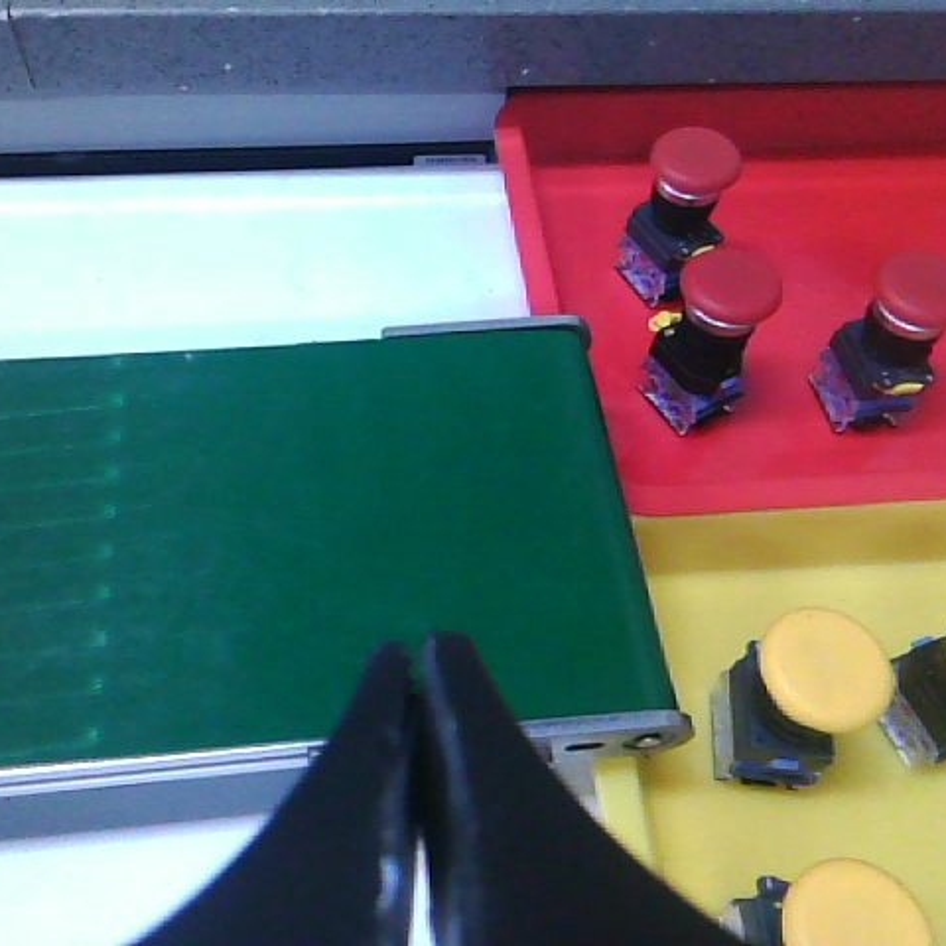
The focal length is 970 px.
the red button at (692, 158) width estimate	36 mm
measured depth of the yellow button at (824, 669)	284 mm
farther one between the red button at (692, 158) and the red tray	The red tray
